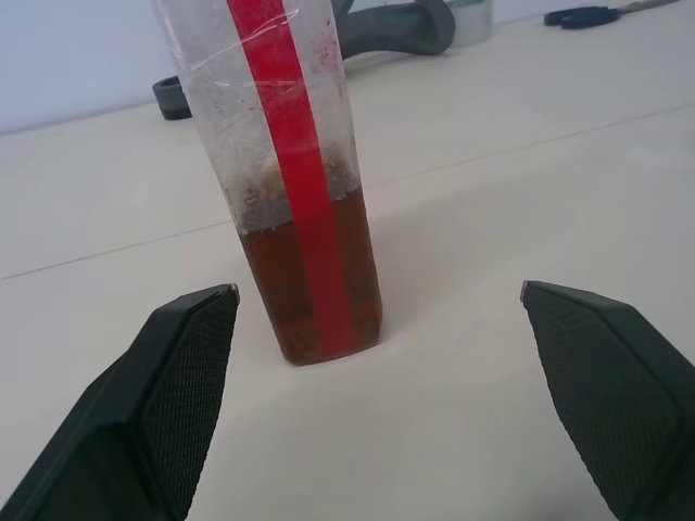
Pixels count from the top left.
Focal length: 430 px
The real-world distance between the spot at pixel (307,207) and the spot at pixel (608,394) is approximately 9.4 cm.
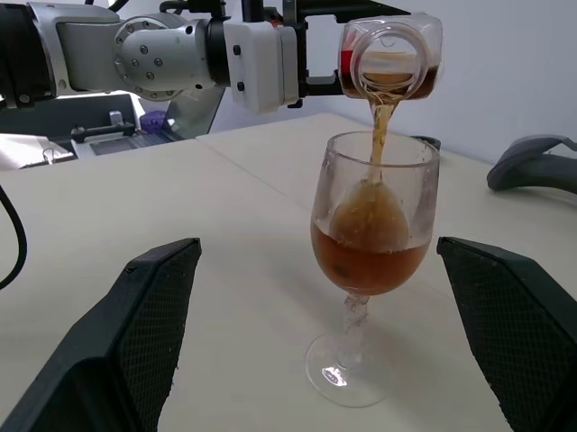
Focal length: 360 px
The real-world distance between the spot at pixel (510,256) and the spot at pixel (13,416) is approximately 9.5 cm.
